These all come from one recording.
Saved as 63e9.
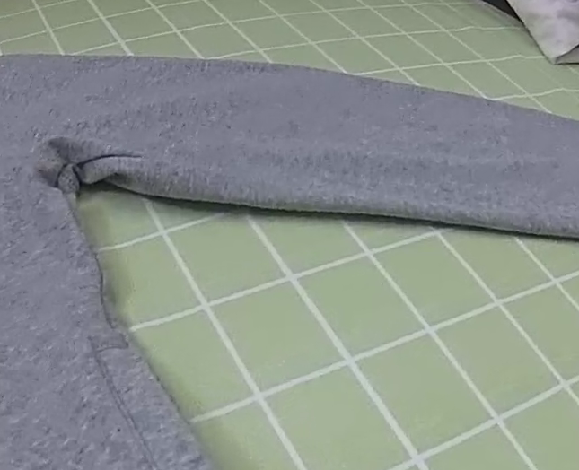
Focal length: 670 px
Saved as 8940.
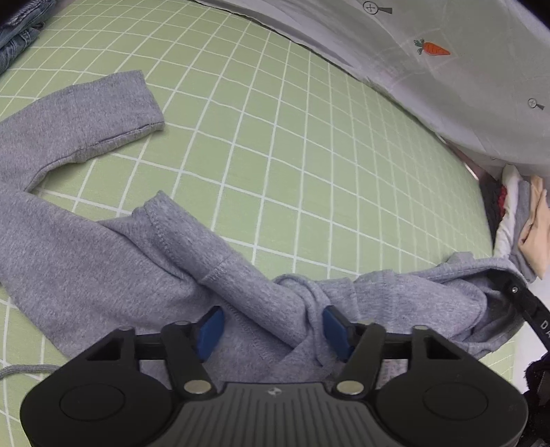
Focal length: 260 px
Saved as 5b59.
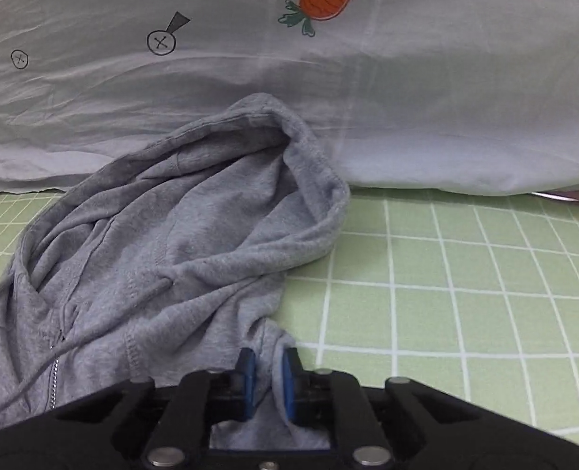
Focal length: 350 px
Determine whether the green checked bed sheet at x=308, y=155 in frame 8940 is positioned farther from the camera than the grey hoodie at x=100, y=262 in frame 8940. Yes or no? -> Yes.
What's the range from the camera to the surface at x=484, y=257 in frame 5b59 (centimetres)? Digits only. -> 22.1
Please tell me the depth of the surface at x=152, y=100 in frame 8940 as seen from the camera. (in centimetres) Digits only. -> 21.4
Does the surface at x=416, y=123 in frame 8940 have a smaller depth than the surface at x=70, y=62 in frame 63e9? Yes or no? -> No.
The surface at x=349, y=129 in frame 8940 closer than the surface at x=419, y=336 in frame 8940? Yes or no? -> No.
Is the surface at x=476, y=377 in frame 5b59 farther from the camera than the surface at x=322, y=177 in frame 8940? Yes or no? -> No.
